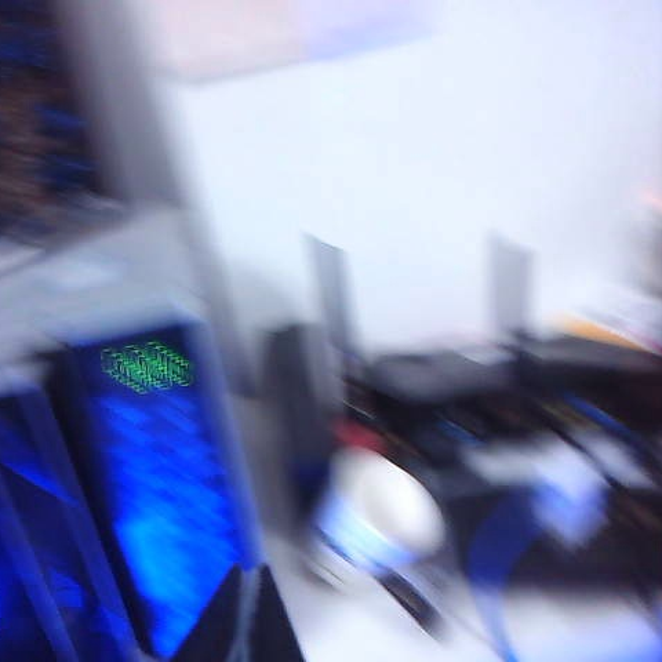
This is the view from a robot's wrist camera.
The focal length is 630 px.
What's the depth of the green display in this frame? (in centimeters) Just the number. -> 35.3
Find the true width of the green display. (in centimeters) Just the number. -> 2.8
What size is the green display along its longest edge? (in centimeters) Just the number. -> 4.5
